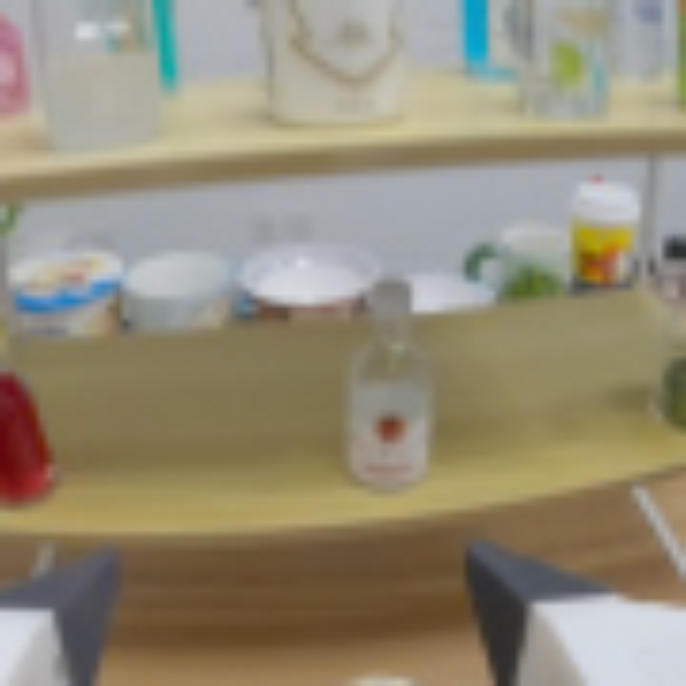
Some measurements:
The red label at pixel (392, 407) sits 0.290 metres from the camera.
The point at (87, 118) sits 0.215 metres from the camera.
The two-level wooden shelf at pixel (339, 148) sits 0.213 metres from the camera.
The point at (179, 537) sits 0.293 metres from the camera.
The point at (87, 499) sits 0.307 metres from the camera.
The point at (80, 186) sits 0.211 metres from the camera.
